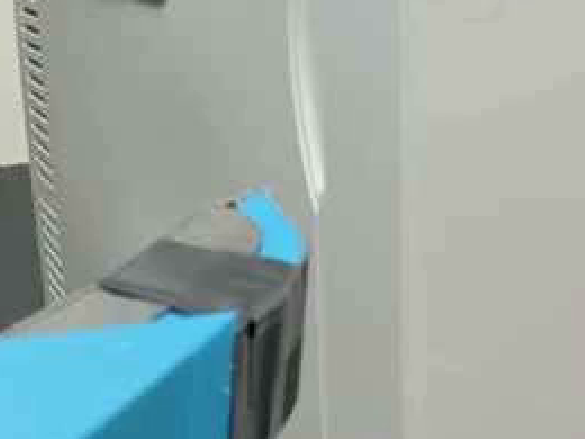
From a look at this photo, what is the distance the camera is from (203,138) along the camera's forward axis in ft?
1.09

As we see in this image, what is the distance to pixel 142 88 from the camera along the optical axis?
380mm

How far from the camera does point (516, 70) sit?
228 millimetres

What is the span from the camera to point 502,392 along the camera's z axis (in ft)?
0.84

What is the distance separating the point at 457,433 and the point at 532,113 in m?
0.08

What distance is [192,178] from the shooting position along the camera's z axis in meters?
0.35

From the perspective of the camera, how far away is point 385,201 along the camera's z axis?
9.41 inches

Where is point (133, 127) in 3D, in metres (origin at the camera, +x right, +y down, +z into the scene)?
(-0.064, -0.037, 0.401)

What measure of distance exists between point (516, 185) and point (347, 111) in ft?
0.13

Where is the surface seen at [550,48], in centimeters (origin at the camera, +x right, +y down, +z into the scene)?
(5.5, -3.8, 22.8)

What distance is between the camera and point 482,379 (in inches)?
9.94

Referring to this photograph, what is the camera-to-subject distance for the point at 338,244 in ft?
0.86

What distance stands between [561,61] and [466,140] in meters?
0.03

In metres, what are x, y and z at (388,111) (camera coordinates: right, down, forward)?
(0.021, -0.024, 0.231)

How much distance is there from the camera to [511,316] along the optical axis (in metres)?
0.25
